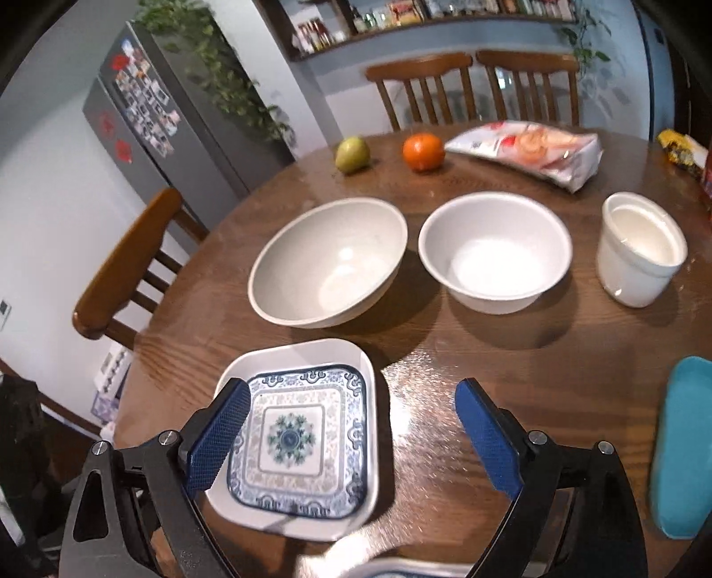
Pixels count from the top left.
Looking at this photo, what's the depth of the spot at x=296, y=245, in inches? It's 10.4 in away.
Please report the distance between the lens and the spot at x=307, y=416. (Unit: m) The camera is 0.191 m from the spot at x=307, y=416.
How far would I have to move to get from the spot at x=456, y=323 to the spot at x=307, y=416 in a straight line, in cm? Somewhere around 13.3 cm.
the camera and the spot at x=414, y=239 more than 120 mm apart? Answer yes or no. yes
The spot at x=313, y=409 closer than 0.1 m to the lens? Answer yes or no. no
